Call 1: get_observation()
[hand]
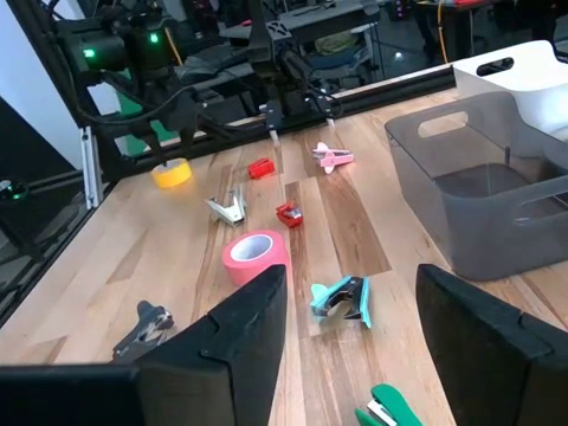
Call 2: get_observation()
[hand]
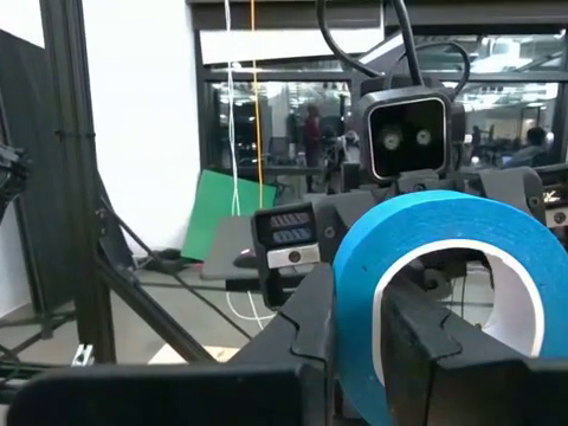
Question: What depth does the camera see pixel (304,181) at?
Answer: ~3594 mm

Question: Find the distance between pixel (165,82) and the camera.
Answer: ~3566 mm

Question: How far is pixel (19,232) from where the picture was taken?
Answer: ~2599 mm

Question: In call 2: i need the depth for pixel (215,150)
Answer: ~3930 mm

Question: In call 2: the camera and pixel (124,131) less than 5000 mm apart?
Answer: Yes

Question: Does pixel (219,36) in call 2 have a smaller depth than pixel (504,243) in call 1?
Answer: No

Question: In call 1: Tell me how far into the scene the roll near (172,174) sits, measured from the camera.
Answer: ~650 mm

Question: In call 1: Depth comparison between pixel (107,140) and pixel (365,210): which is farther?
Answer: Pixel (107,140)

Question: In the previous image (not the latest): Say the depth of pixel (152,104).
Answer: ~560 mm

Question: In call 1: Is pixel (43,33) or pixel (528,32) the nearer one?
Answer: Pixel (43,33)

